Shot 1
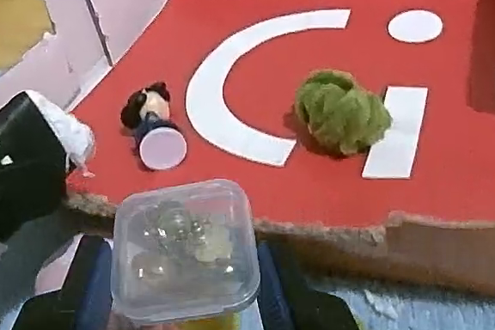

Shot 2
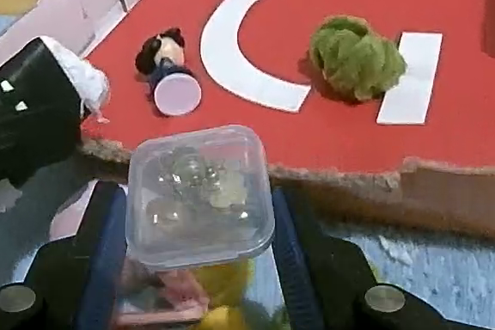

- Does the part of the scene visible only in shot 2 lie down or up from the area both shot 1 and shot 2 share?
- Down
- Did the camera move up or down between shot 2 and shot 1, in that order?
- Up
